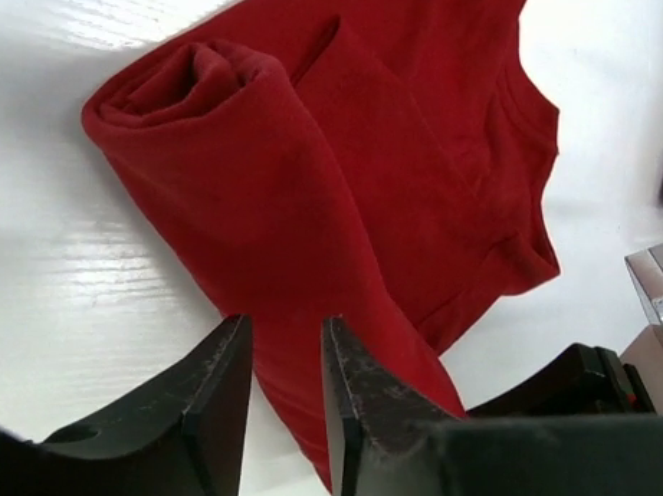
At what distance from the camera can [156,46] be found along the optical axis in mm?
211

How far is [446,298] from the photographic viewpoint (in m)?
0.33

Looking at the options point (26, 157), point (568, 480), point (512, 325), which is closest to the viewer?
point (568, 480)

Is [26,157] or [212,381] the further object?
[26,157]

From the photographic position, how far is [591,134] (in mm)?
415

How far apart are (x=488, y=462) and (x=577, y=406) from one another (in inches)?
9.26

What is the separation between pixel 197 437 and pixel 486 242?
285 millimetres

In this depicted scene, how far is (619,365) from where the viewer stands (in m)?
0.25

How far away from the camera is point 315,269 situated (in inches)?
8.03

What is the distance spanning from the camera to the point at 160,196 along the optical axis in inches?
7.80

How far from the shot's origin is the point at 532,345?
1.489ft

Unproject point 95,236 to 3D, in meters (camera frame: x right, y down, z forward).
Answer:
(-0.093, -0.004, 0.217)

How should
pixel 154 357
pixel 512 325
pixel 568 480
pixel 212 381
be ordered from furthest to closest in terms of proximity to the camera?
pixel 512 325, pixel 154 357, pixel 212 381, pixel 568 480

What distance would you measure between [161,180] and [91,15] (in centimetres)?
6.4

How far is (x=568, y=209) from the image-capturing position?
425 mm

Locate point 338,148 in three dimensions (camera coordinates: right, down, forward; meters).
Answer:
(0.003, -0.045, 0.257)

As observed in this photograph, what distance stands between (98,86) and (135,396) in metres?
0.15

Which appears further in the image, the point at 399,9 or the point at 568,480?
the point at 399,9

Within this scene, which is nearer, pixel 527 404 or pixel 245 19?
pixel 245 19

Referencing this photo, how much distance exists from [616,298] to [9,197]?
0.50 m

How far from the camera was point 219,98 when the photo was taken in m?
0.18

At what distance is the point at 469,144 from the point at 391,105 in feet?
0.23

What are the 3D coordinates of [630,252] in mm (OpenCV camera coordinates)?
(266, 4, 510)
